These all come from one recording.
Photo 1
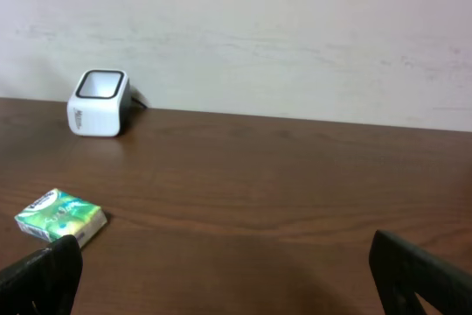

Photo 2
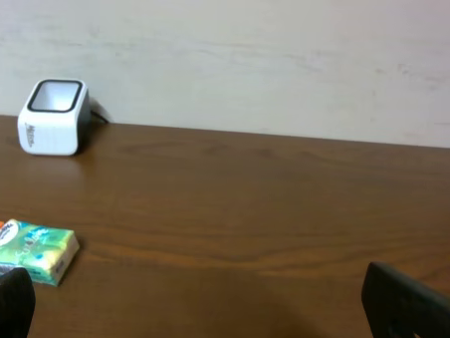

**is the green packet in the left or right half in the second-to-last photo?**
left

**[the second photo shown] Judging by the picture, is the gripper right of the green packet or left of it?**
right

